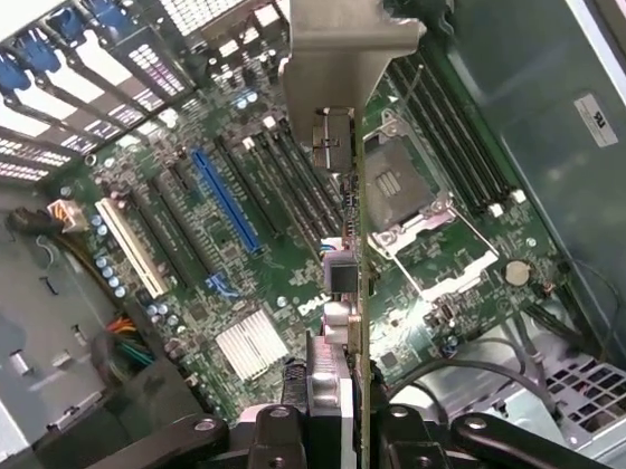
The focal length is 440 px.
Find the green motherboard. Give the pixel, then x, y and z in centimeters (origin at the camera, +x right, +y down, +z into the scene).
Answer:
(291, 276), at (-1.7, 3.3, 35.0)

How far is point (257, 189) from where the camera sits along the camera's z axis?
0.348 m

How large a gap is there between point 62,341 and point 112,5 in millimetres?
198

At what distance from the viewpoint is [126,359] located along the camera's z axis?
0.309 meters

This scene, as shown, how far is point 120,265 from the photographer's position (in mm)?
348

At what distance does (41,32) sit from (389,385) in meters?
0.326

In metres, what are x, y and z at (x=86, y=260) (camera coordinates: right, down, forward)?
(-0.178, 0.021, 0.343)

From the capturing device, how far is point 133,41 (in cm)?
24.5

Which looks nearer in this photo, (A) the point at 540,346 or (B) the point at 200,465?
(B) the point at 200,465

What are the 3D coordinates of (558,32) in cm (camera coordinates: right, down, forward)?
(13.0, -10.7, 23.4)

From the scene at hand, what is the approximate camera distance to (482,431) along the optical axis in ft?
0.317

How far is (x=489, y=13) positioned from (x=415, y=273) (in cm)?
18.7

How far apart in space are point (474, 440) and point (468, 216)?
0.277 meters

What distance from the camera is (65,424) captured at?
22.8 cm

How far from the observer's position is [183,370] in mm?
347

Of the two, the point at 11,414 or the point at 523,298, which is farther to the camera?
the point at 523,298

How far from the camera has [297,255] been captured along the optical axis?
350mm
